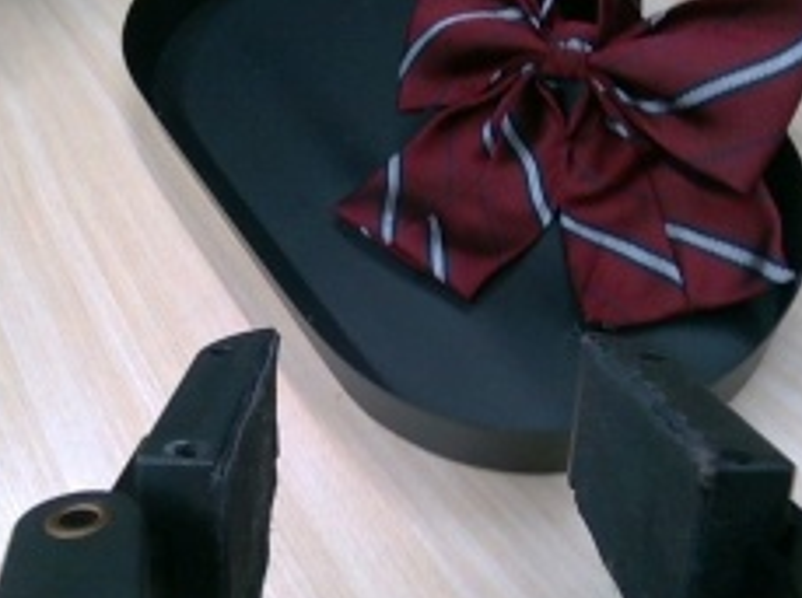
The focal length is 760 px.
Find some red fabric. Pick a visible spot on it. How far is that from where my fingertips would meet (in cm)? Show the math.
Where the fingertips would meet: at (412, 376), depth ~ 11.2 cm
Red fabric: at (604, 131), depth ~ 23.7 cm
Forward = object depth - fingertip depth = 23.7 - 11.2 = 12.5 cm
Right of the fingertips ~ 7.0 cm
Down from the fingertips ~ -6.9 cm
Straight-line distance = sqrt(forward**2 + right**2 + down**2) = sqrt(12.5**2 + 7.0**2 + (-6.9)**2) = 15.9 cm
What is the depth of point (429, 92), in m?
0.267
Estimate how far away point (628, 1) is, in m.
0.219
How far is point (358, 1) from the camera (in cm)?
33.9
